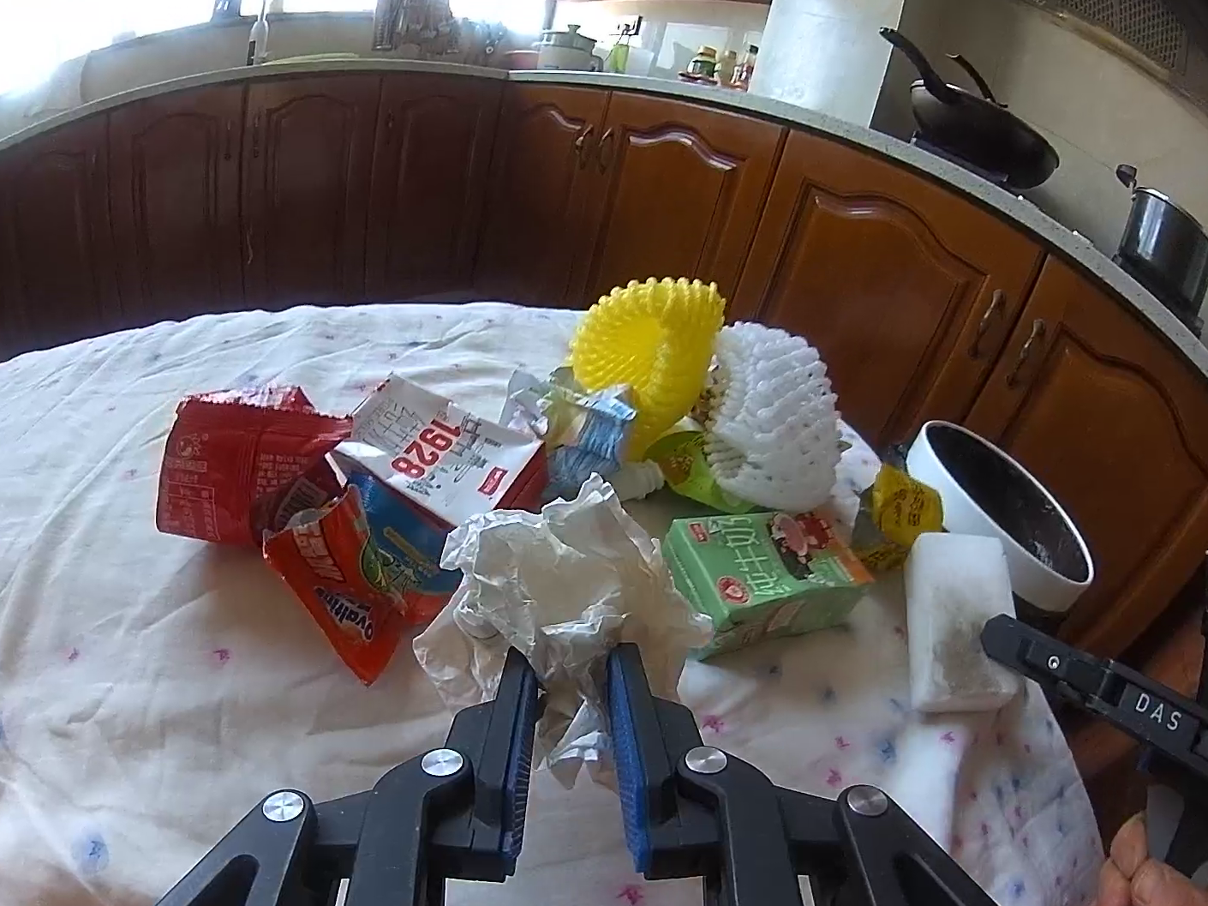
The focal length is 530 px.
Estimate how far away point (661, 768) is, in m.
0.075
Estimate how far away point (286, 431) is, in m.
0.171
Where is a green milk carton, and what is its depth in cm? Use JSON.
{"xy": [762, 579], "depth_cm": 19.8}
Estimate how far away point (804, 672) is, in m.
0.202
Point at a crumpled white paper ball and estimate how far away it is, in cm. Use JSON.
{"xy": [557, 583], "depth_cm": 11.0}
